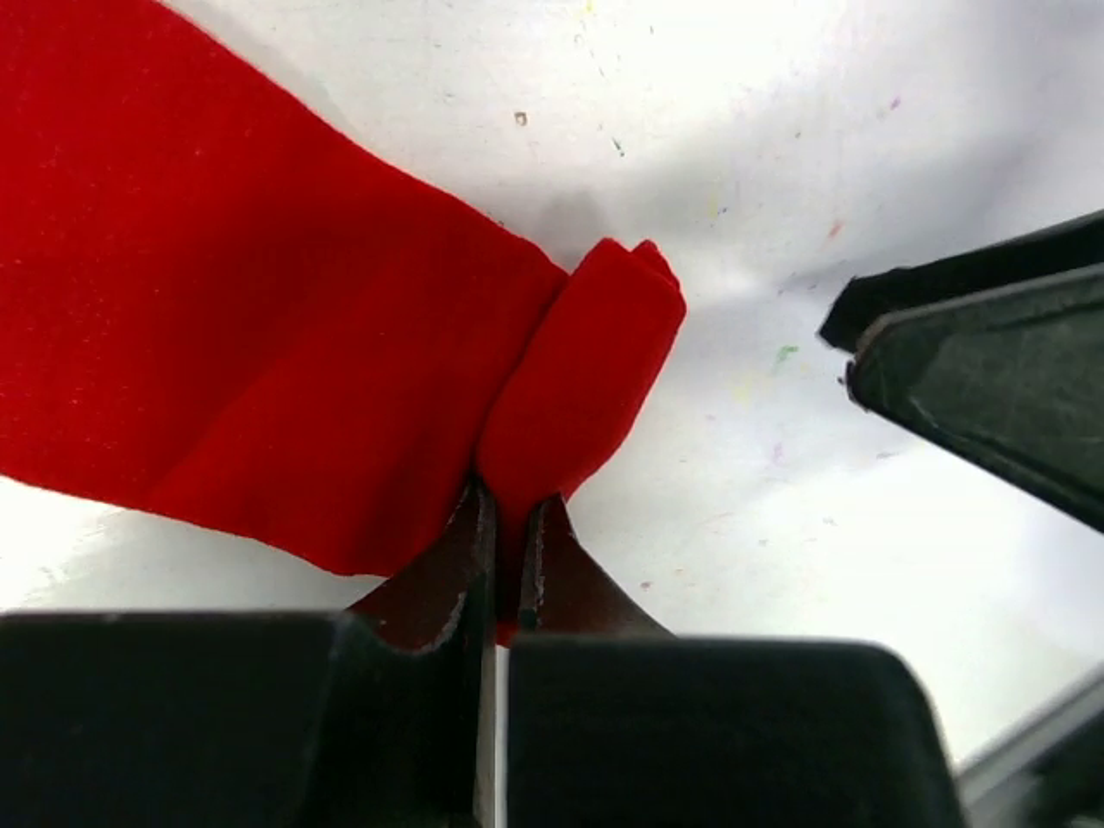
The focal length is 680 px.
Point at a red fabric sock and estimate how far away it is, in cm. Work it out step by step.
Position in the image: (266, 335)
Opposite edges: (165, 515), (351, 143)
Apparent size = sqrt((351 - 165)^2 + (515 - 143)^2) = 416 px
True size: about 7.7 cm
Depth = focal length * true size / apparent size = 680 * 7.7 / 416 = 12.6 cm
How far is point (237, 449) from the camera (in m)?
0.125
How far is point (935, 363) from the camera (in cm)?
9.3
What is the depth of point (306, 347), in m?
0.128
